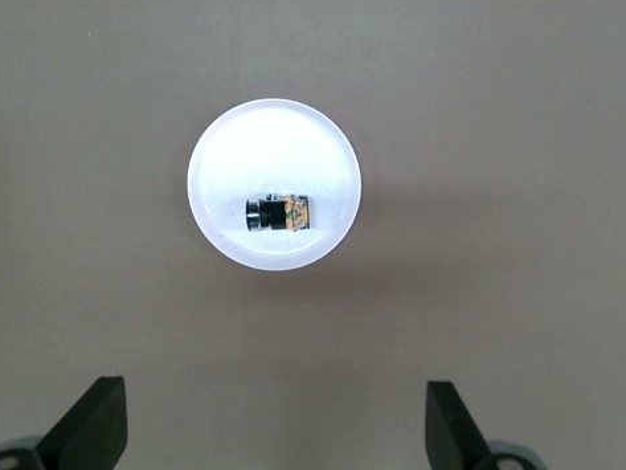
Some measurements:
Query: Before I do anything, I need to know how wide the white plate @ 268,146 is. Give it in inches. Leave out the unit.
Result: 7.3
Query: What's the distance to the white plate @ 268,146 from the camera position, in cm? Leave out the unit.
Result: 55.5
